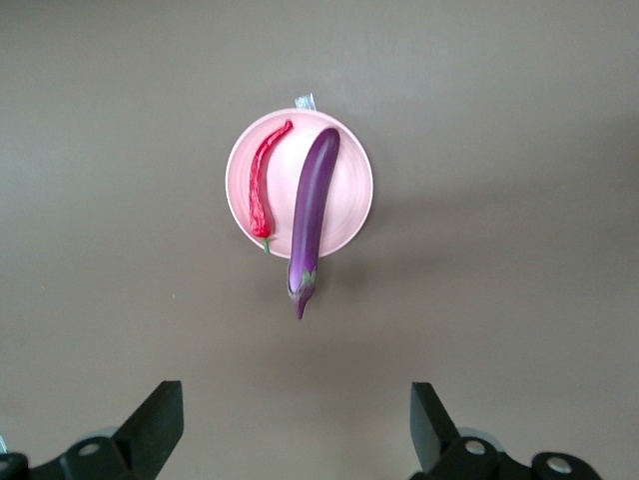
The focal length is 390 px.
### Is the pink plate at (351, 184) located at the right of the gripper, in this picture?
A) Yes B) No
A

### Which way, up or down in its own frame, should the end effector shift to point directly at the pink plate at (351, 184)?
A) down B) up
B

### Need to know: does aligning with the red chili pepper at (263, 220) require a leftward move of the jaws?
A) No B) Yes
B

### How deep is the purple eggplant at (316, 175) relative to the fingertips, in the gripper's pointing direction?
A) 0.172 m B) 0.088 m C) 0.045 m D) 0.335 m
D

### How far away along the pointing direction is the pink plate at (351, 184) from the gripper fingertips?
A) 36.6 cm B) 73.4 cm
A

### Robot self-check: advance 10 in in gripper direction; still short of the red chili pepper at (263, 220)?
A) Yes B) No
A

